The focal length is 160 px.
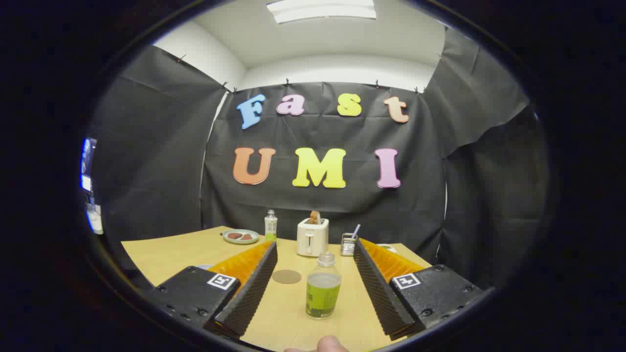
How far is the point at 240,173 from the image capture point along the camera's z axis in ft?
3.169

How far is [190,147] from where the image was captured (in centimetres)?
87.7

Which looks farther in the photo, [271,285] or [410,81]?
[410,81]

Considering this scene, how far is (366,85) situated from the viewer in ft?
3.445

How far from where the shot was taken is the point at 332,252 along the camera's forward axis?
634mm

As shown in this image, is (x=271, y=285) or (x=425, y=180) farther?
(x=425, y=180)

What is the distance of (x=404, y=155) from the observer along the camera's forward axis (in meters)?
0.869

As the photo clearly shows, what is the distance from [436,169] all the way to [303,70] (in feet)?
5.279

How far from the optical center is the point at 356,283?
1.144ft

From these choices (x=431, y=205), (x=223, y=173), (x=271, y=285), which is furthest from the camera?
(x=223, y=173)

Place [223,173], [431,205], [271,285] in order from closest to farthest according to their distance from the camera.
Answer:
1. [271,285]
2. [431,205]
3. [223,173]

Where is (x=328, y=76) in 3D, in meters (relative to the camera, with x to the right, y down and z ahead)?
(0.104, -1.126, 1.179)

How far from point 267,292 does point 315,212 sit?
1.471ft

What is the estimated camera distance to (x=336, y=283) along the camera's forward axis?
19.4cm

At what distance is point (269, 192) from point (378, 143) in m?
0.766

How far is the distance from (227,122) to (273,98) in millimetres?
453

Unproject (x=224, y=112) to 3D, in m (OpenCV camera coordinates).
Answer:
(-0.826, -0.678, 1.093)

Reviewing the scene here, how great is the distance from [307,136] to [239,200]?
65.7 centimetres

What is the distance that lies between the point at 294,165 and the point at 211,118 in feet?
3.090

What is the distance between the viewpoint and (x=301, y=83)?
1107 mm

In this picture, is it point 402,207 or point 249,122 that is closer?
point 402,207

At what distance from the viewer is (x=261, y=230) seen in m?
0.880

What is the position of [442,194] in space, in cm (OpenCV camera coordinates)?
(80.3, 11.4, 76.9)
